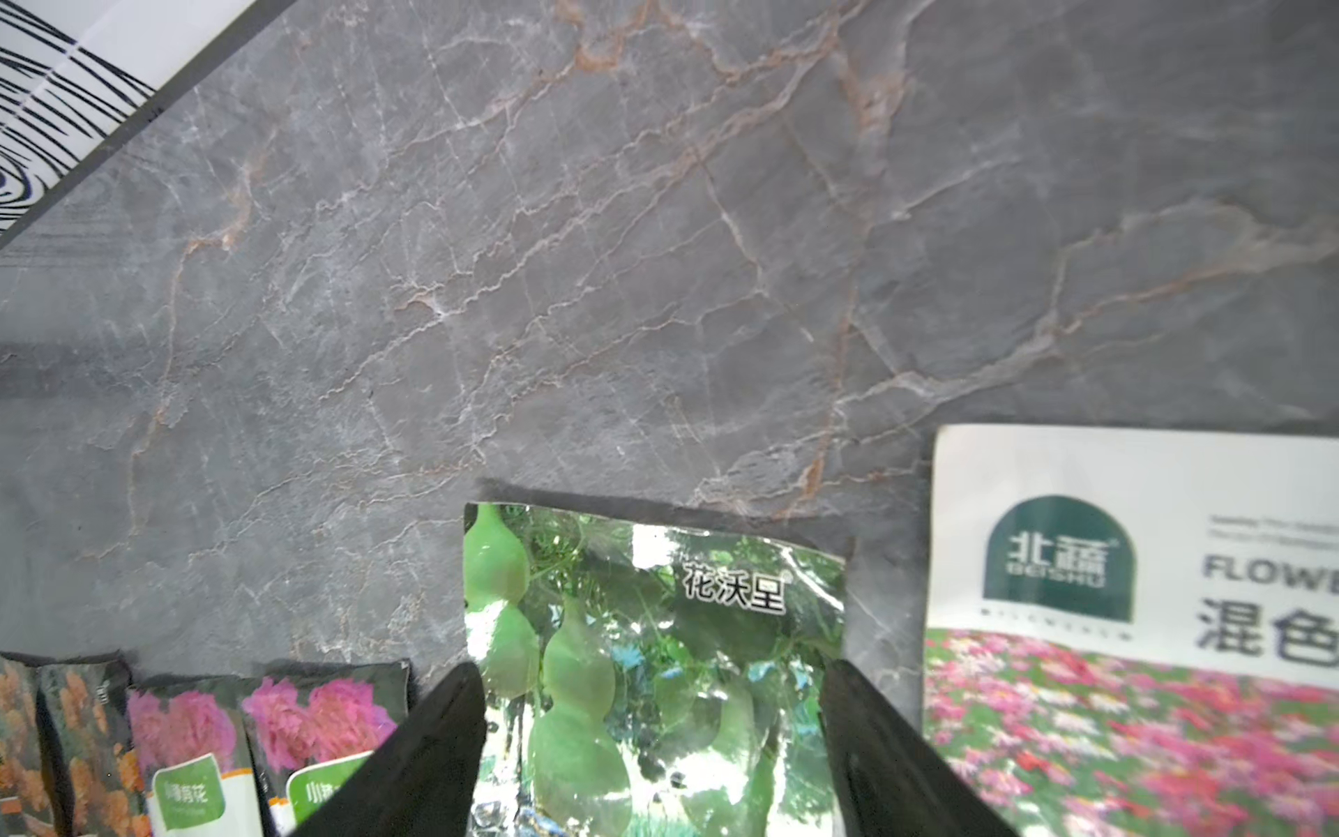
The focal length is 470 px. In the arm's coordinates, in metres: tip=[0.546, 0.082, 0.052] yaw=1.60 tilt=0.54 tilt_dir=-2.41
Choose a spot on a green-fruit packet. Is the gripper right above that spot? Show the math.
Green-fruit packet: pixel (652, 651)
Spot straight below the gripper: (705, 607)
Offset right in the picture ≈ -0.015 m
Offset up in the picture ≈ -0.016 m
Picture right, in the arm's axes = (cos(yaw), sin(yaw)) = (cos(1.60), sin(1.60)) = (-0.029, 1.000)
Picture up, in the arm's axes = (-sin(yaw), cos(yaw)) = (-1.000, -0.029)
Move = offset right × picture right + offset up × picture up = -0.015 × (-0.029, 1.000) + (-0.016) × (-1.000, -0.029) = (0.016, -0.015) m
New position = tip + move = (0.546, 0.082) + (0.016, -0.015) = (0.562, 0.067) m
Length of the move = √(0.016² + (-0.015)²) = 0.022 m
Lined up (within 0.02 m)? 0.022 ≥ 0.02, so no
